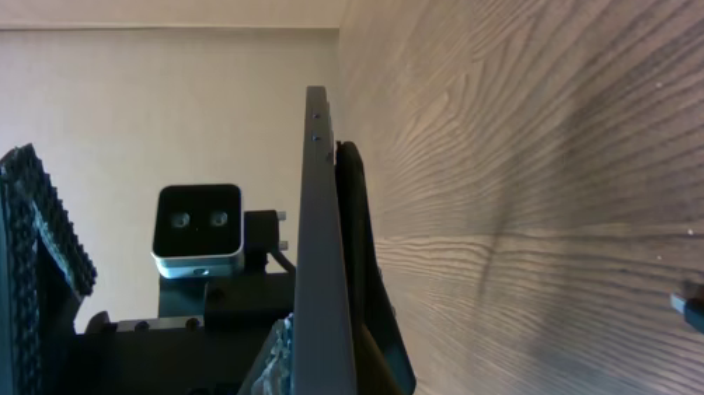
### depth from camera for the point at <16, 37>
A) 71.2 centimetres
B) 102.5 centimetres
A) 71.2 centimetres

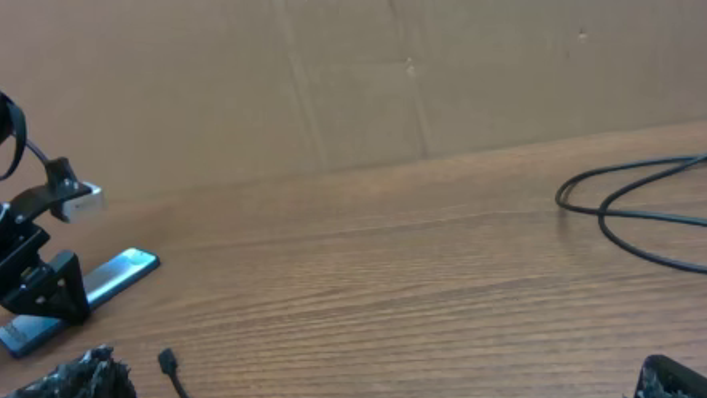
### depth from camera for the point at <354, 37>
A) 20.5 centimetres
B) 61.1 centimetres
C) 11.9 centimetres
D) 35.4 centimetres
B) 61.1 centimetres

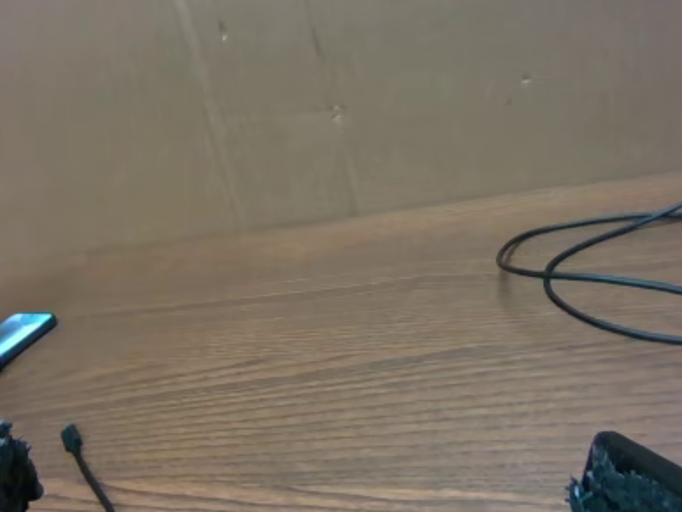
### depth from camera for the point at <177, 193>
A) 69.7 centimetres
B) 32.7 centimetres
A) 69.7 centimetres

